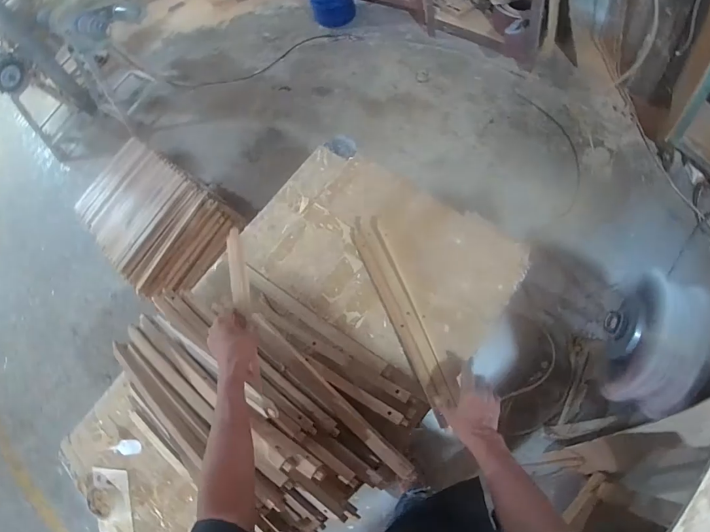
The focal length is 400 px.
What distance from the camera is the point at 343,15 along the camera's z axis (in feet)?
7.057

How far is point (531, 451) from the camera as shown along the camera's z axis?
131.6 cm

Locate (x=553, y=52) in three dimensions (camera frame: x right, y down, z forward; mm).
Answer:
(1160, -1147, 1821)

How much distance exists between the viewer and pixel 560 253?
5.040ft

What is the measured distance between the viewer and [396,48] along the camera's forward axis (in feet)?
6.750

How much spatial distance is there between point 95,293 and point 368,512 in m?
1.661

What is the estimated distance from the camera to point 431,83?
1.967 metres

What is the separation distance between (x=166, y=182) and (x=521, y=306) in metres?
1.445

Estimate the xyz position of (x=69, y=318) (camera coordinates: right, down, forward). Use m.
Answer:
(-1.498, 0.304, 1.741)

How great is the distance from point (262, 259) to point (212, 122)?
5.134 feet

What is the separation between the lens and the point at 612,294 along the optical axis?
54.54 inches

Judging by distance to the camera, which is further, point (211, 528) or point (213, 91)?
point (213, 91)

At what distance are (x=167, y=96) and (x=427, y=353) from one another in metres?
2.314

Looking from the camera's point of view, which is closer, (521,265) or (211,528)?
(211,528)

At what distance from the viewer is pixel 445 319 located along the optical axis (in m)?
0.780

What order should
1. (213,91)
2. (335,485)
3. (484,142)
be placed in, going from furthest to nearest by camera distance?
1. (213,91)
2. (484,142)
3. (335,485)

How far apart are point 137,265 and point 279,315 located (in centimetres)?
86.5

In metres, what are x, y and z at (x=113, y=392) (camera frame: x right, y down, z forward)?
(-0.561, 0.315, 0.802)

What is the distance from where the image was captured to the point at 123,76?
2340mm

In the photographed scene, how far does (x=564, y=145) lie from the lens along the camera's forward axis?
1.741 meters

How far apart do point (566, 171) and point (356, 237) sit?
132.6 centimetres

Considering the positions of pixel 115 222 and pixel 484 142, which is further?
pixel 484 142

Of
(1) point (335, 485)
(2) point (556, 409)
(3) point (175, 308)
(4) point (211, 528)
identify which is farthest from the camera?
(2) point (556, 409)
